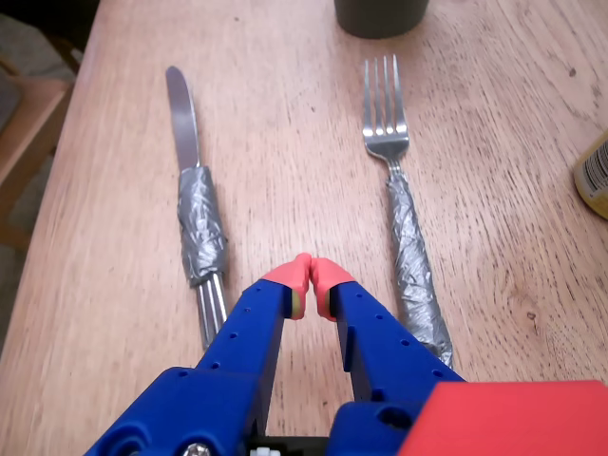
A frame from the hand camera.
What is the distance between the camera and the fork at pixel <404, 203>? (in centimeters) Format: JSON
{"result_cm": 30.7}
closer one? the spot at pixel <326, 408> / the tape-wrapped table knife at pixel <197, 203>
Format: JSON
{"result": "spot at pixel <326, 408>"}
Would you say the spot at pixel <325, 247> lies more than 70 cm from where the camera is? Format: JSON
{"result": false}
